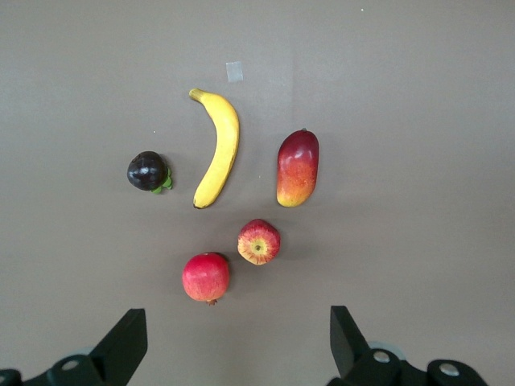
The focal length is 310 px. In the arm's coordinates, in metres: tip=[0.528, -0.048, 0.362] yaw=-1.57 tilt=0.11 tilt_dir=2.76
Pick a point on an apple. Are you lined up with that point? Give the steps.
Apple: pixel (257, 241)
Spot straight below the gripper: (263, 191)
Offset right in the picture ≈ -0.007 m
Offset up in the picture ≈ -0.069 m
Picture right, in the arm's axes = (cos(yaw), sin(yaw)) = (cos(-1.57), sin(-1.57)) = (0.001, -1.000)
Picture up, in the arm's axes = (-sin(yaw), cos(yaw)) = (1.000, 0.001)
Move = offset right × picture right + offset up × picture up = -0.007 × (0.001, -1.000) + (-0.069) × (1.000, 0.001) = (-0.069, 0.007) m
New position = tip + move = (0.528, -0.048) + (-0.069, 0.007) = (0.459, -0.041) m
Length of the move = √((-0.069)² + 0.007²) = 0.069 m
Lined up (within 0.02 m)? 0.069 ≥ 0.02, so no
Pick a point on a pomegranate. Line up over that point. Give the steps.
Pomegranate: pixel (207, 277)
Spot straight below the gripper: (263, 191)
Offset right in the picture ≈ -0.088 m
Offset up in the picture ≈ -0.126 m
Picture right, in the arm's axes = (cos(yaw), sin(yaw)) = (cos(-1.57), sin(-1.57)) = (0.001, -1.000)
Picture up, in the arm's axes = (-sin(yaw), cos(yaw)) = (1.000, 0.001)
Move = offset right × picture right + offset up × picture up = -0.088 × (0.001, -1.000) + (-0.126) × (1.000, 0.001) = (-0.126, 0.088) m
New position = tip + move = (0.528, -0.048) + (-0.126, 0.088) = (0.402, 0.040) m
Length of the move = √((-0.126)² + 0.088²) = 0.154 m
Lined up before moving (within 0.02 m)? 0.154 ≥ 0.02, so no
